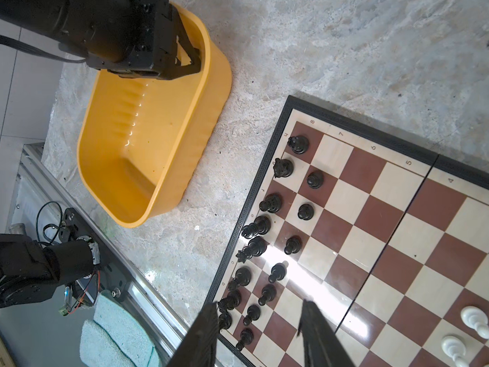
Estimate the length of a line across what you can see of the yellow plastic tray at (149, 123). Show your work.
Actual size ≈ 17.2 cm
Edges: (93, 89), (207, 142)
Size in pixels = √((207 - 93)² + (142 - 89)²) = 126 px
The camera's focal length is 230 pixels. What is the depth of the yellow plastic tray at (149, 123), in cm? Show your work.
Depth = focal length × actual size / size in pixels = 230 × 17.2 / 126 = 31.4 cm
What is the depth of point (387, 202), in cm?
20.8
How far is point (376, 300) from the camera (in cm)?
21.6
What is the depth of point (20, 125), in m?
0.498
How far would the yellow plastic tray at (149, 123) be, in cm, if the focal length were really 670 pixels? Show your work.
Depth = focal length × actual size / size in pixels = 670 × 17.2 / 126 = 91.5 cm
